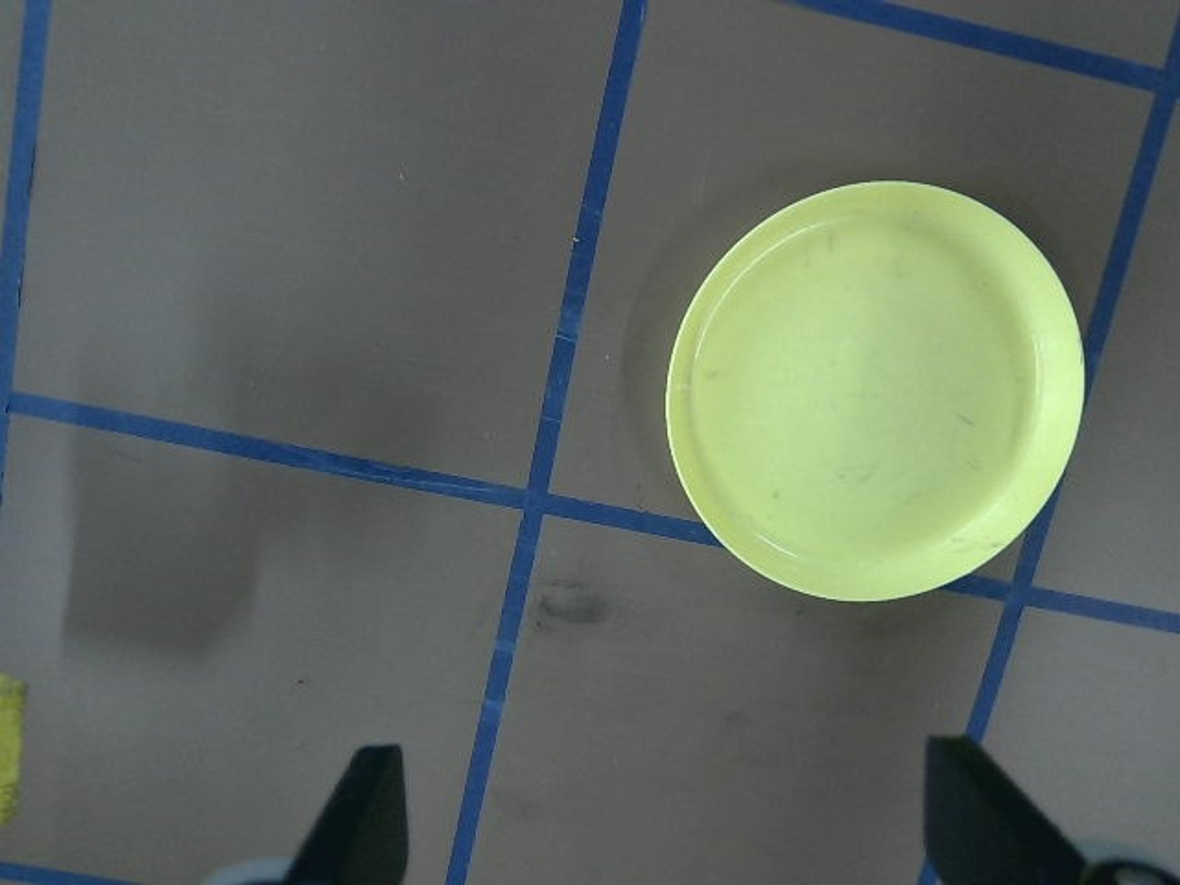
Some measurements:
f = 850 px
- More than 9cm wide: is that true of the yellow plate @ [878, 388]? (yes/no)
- yes
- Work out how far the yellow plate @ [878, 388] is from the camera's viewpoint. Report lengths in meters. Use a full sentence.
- The yellow plate @ [878, 388] lies at roughly 0.388m from the camera.
